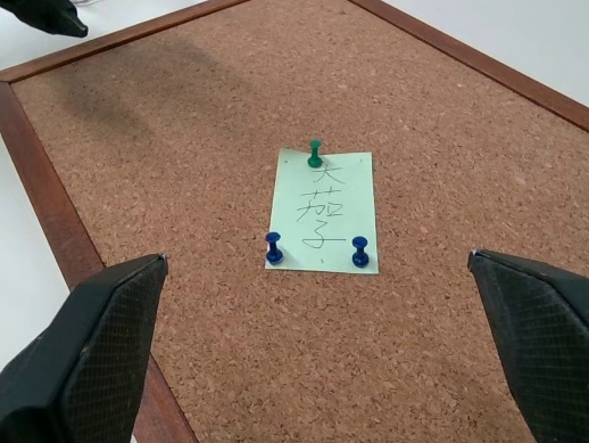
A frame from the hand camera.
Can you tell me which is farther away, the spot at (x=511, y=265) or the green note at (x=321, y=214)? -> green note at (x=321, y=214)
At what distance from the camera does the spot at (x=554, y=180) appear in millimetres? -> 231
Need to know if the spot at (x=525, y=347) is further from the camera than the spot at (x=512, y=93). Yes or no? -> no
Give me the range from the camera to the spot at (x=132, y=6). Report lengths in millimetres. -> 381
From the camera, how far is the spot at (x=172, y=399) in millimetres? -> 160
what is distance of the spot at (x=166, y=319) to the camera
Report lengths in millimetres. -> 182
How far is the green note at (x=321, y=214) away from the spot at (x=511, y=265) in millimetres? -> 131
